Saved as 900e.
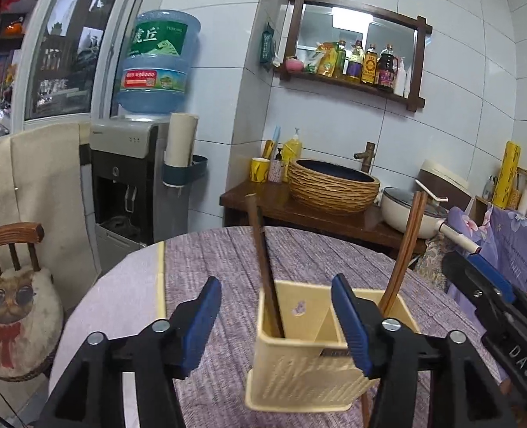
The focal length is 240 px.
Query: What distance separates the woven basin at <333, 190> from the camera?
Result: 78.5 centimetres
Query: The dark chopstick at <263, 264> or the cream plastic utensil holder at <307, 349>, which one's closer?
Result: The cream plastic utensil holder
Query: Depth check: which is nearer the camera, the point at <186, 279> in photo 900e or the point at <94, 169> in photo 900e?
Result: The point at <186, 279> in photo 900e
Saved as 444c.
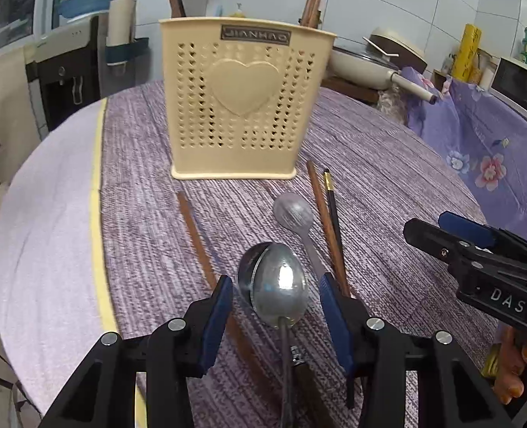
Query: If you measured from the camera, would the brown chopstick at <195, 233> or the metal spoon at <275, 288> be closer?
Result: The metal spoon
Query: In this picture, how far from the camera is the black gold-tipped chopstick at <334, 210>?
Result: 21.9 centimetres
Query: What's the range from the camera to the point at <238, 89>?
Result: 17.4 centimetres
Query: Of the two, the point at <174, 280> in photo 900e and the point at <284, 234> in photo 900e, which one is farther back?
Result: The point at <284, 234> in photo 900e
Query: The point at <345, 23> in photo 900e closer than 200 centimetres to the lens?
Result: Yes
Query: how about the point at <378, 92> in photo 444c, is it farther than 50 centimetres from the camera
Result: Yes
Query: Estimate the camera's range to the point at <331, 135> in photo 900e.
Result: 111.8 centimetres
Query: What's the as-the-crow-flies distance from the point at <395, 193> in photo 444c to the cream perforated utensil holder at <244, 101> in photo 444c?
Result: 20.9 centimetres
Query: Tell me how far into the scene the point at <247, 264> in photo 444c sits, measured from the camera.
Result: 14.9 centimetres
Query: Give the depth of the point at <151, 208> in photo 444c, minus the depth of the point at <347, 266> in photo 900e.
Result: -33.5 centimetres
